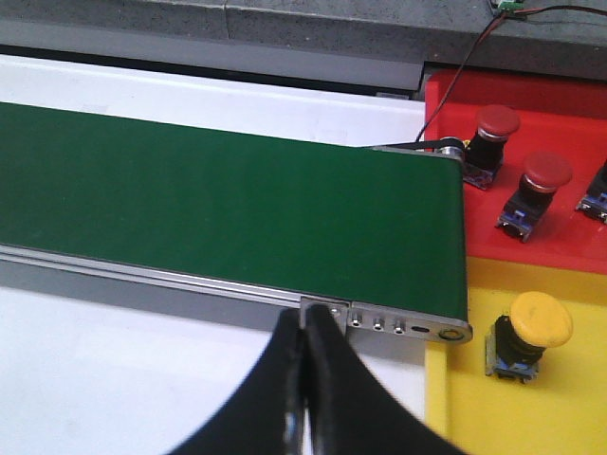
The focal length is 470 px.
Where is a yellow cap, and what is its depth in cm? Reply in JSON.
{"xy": [542, 322], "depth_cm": 29.1}
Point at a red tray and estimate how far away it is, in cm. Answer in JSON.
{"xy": [563, 113], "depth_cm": 52.5}
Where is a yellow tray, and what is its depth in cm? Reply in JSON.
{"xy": [553, 414], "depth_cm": 32.6}
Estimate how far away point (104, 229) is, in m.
0.345
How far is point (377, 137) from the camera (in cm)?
51.3
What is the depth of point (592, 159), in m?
0.486
